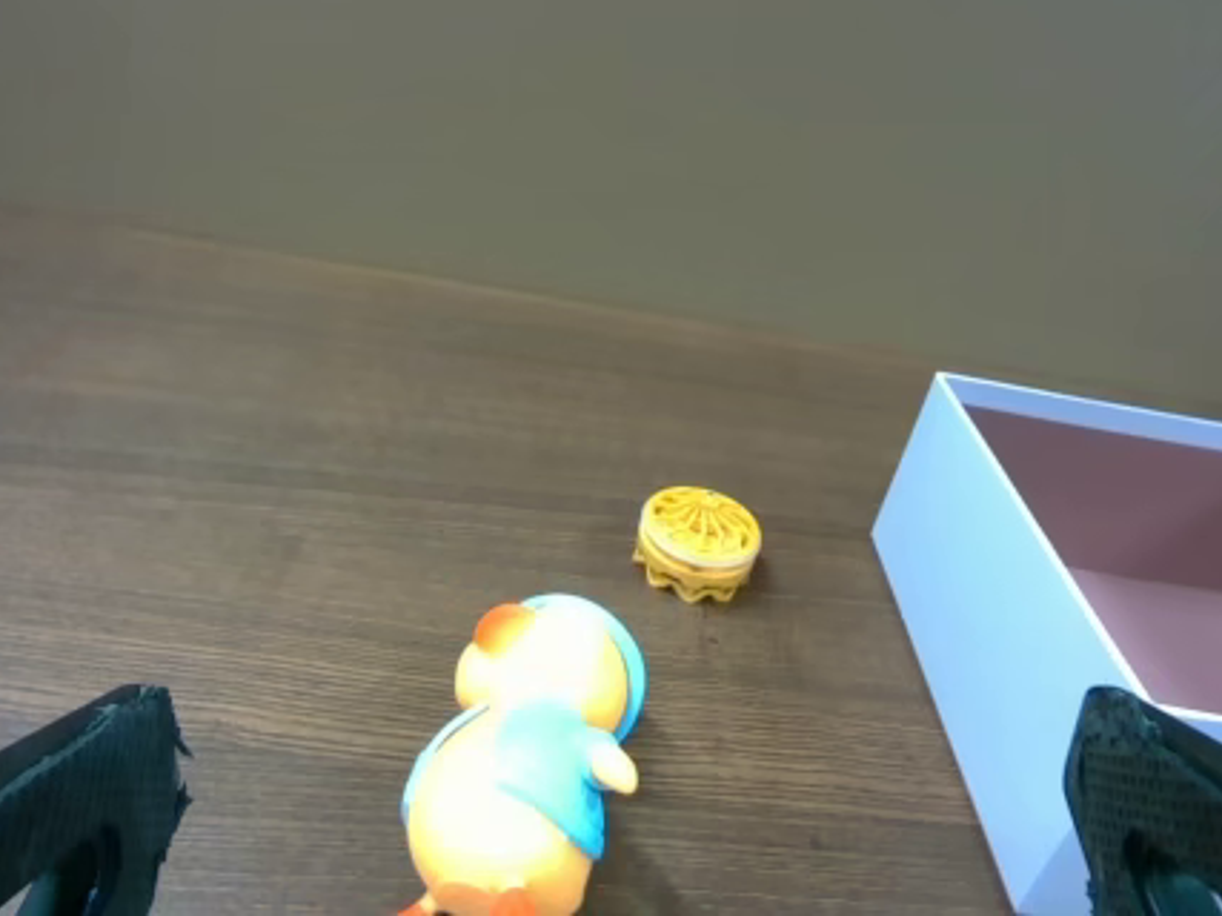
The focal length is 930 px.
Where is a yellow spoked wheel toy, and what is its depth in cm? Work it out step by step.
Location: (699, 530)
Edges: (640, 526), (751, 563)
Size in the image = √((751 − 640)² + (563 − 526)²) = 117 px
Actual size ≈ 4.7 cm
Distance from the camera = focal length × actual size / size in the image = 930 × 4.7 / 117 = 37.4 cm
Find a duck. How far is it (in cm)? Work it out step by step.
Location: (516, 771)
Edges: (424, 749), (637, 769)
Size in the image = √((637 − 424)² + (769 − 749)²) = 214 px
Actual size ≈ 5.8 cm
Distance from the camera = focal length × actual size / size in the image = 930 × 5.8 / 214 = 25.2 cm
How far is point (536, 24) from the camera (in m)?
0.543
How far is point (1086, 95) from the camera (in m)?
0.570
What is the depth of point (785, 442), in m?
0.512
